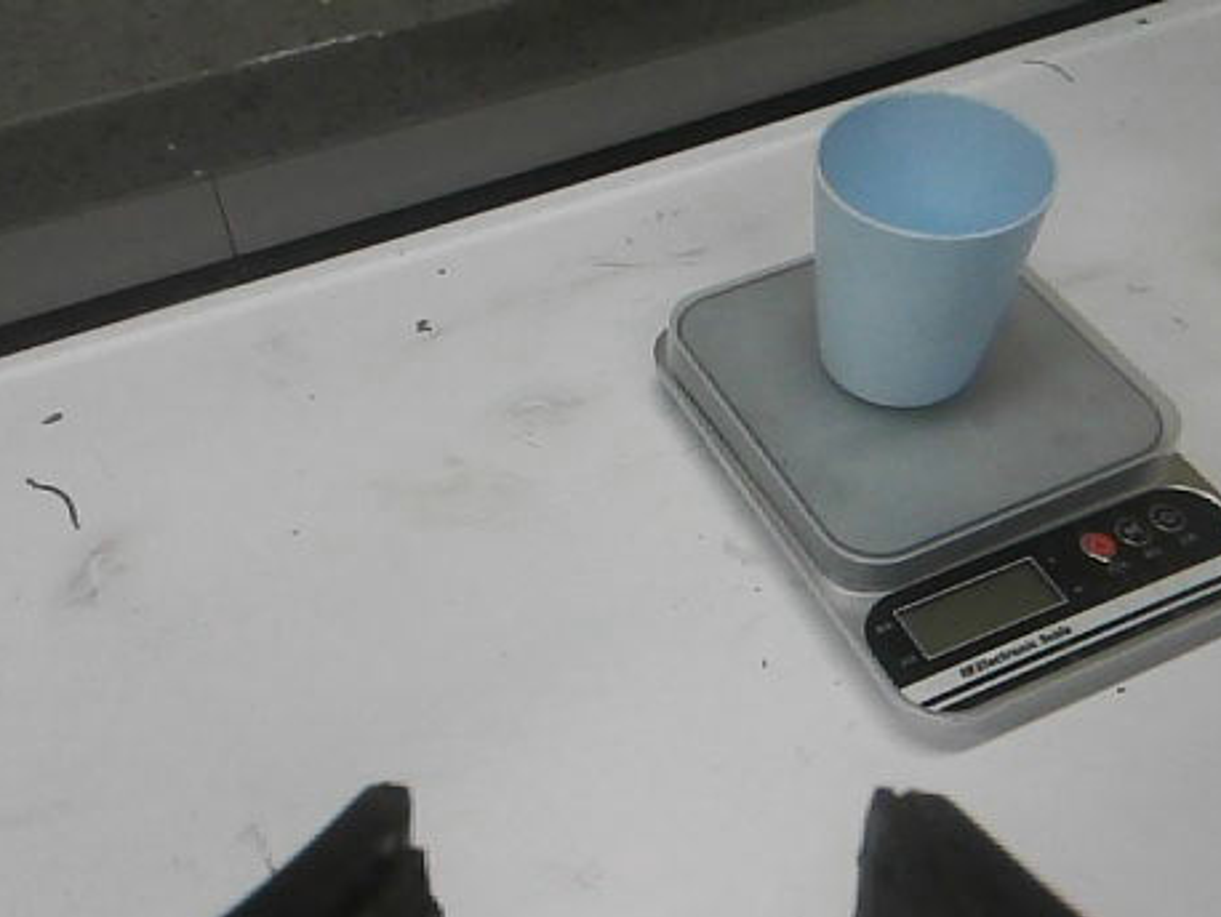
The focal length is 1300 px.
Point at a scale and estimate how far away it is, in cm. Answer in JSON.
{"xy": [1014, 545], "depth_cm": 43.7}
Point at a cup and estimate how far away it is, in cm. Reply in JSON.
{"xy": [931, 179], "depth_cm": 44.3}
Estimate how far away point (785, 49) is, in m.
0.610
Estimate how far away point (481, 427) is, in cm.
50.5
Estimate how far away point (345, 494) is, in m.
0.484
